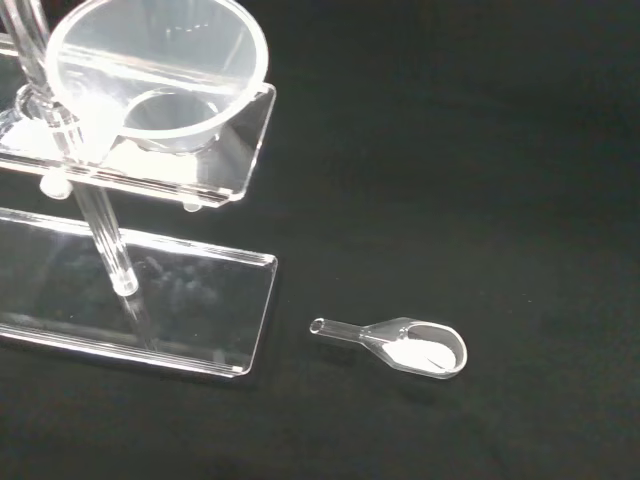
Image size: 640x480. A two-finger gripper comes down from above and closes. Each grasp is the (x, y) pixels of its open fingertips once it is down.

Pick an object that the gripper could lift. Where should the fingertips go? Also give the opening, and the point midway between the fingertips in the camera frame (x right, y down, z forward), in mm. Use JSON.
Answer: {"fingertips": [[393, 305], [419, 380]], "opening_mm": 58, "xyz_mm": [57, 70, 421]}

